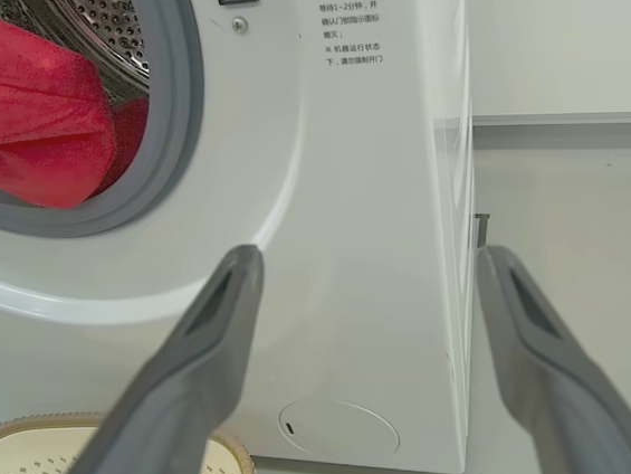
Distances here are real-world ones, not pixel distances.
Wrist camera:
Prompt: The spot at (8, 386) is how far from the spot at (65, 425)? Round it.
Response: 11 centimetres.

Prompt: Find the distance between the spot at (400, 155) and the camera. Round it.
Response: 30 centimetres.

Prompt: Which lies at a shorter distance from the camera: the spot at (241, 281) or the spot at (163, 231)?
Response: The spot at (241, 281).

